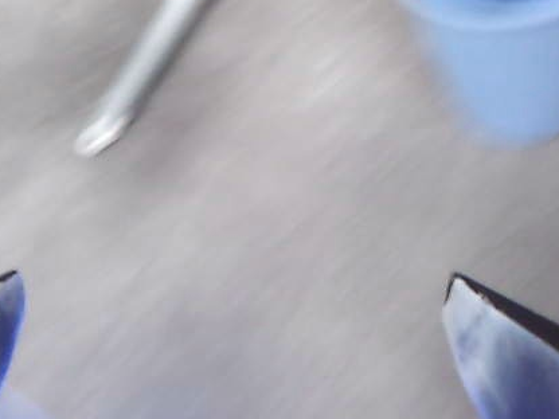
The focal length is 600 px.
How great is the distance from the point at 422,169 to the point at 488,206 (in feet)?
0.112

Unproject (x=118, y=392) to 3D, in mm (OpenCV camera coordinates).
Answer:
(-78, 89, 298)

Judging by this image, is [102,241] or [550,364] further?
[102,241]

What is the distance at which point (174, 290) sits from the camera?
0.310 metres

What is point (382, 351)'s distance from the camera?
26.8 centimetres

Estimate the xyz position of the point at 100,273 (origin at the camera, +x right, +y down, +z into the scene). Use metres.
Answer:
(-0.098, 0.035, 0.328)

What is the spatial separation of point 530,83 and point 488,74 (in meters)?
0.015

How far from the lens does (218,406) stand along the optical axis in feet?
0.920

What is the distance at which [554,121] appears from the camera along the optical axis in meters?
0.267

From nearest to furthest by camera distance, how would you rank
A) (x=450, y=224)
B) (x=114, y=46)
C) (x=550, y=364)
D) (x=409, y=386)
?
(x=550, y=364)
(x=409, y=386)
(x=450, y=224)
(x=114, y=46)

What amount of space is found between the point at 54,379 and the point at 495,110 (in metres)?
0.249

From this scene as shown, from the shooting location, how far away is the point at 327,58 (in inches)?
13.33

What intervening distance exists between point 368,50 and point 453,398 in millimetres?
182

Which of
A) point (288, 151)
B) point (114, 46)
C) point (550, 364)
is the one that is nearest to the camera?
point (550, 364)

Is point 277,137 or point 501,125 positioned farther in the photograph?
point 277,137

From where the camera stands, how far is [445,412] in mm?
252

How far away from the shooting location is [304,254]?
29.6 centimetres

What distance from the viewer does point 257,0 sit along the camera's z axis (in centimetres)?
37.4

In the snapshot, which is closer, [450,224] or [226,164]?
[450,224]

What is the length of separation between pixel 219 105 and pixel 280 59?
0.145 ft

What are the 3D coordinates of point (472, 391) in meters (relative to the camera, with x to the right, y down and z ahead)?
(0.031, 0.029, 0.103)

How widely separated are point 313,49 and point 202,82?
0.070m

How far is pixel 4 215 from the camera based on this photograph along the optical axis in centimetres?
36.7
